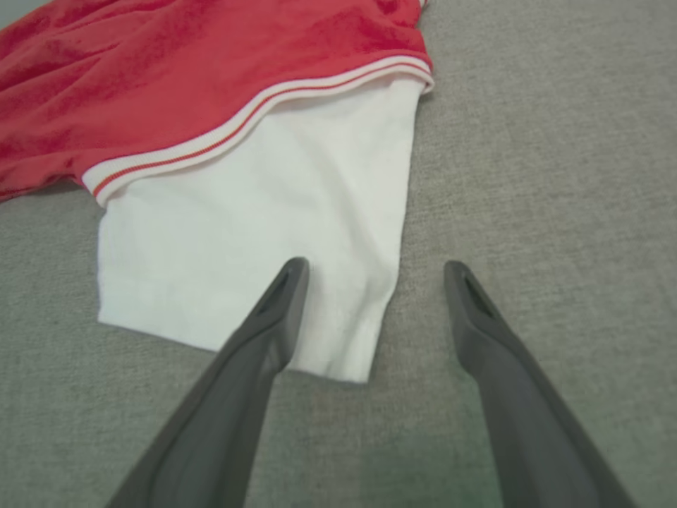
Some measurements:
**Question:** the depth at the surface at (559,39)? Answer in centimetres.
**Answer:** 14.3

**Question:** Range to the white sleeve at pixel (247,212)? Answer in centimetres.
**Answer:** 13.4

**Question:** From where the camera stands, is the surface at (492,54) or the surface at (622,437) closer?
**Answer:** surface at (622,437)

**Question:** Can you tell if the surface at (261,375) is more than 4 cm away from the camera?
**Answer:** Yes.

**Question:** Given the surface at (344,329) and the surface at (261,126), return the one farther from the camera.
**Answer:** surface at (261,126)

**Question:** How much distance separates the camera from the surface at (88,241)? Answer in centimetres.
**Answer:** 15.6

